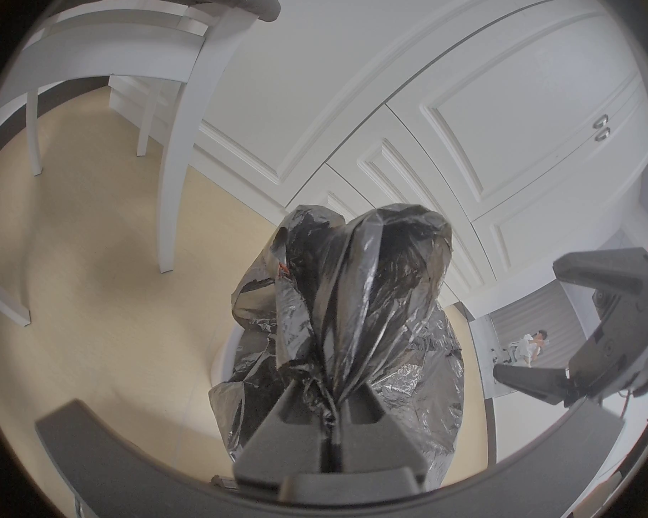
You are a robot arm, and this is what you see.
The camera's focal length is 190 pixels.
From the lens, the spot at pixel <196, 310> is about 12.6in away.
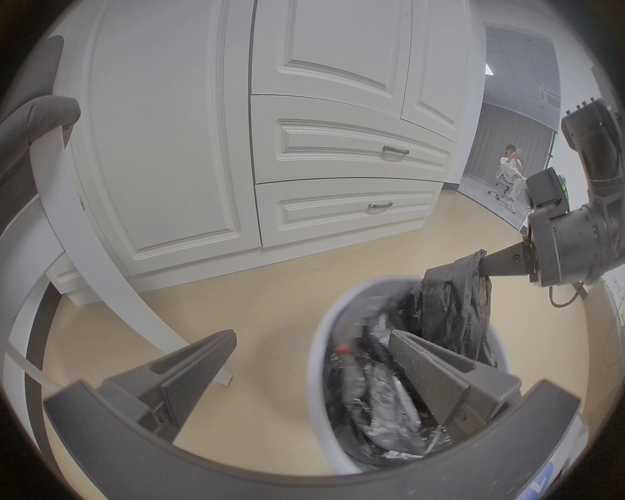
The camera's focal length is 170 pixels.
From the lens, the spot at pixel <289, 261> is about 21.5in away.
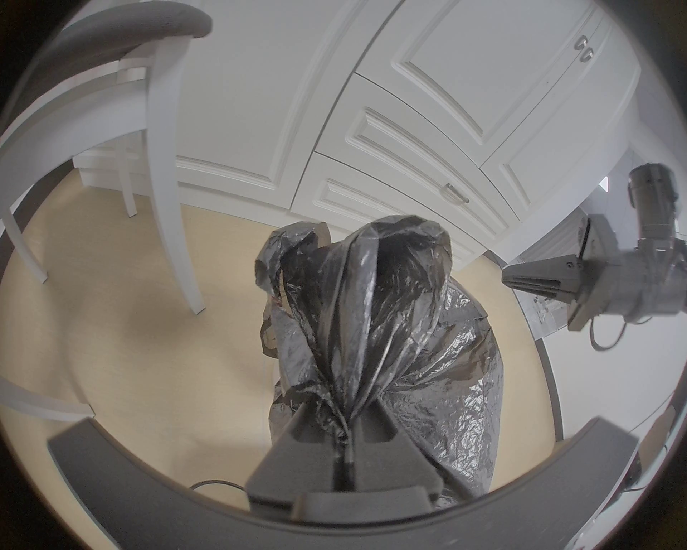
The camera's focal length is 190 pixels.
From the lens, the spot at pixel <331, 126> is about 12.5in away.
